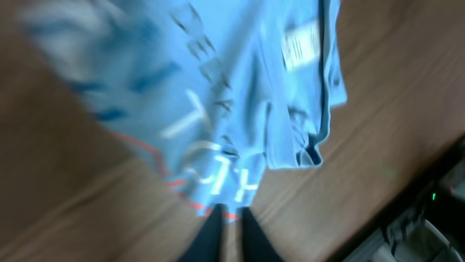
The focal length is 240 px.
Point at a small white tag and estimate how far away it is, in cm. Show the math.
Position in the image: (301, 41)
Endpoints: (297, 28), (308, 63)
Apparent span = √((308 − 297)² + (63 − 28)²) = 37 px
Real span ≈ 3.6 cm
Depth = focal length × real span ÷ apparent span = 240 × 3.6 ÷ 37 = 23.4 cm
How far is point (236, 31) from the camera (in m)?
0.200
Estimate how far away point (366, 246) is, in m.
0.403
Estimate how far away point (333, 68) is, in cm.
25.6
